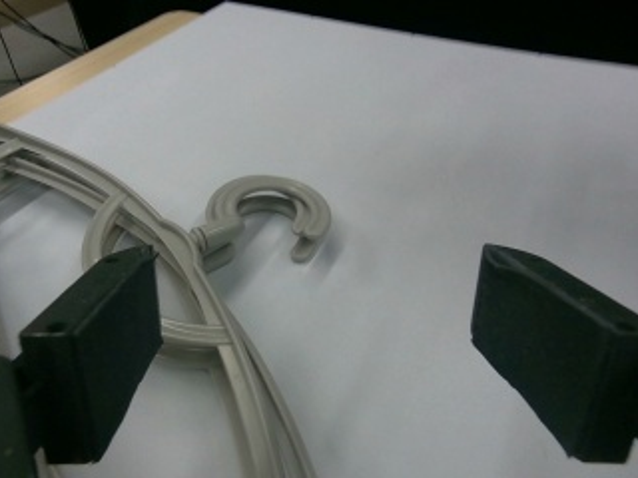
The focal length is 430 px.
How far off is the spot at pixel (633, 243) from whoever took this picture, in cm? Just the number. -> 27.1
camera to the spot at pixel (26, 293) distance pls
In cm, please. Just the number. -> 23.2
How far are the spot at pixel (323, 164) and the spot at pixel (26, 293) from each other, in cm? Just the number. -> 20.9
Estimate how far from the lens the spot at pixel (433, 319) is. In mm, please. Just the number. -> 231
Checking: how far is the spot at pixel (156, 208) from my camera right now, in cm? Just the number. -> 28.1
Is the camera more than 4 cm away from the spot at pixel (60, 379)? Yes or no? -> Yes.
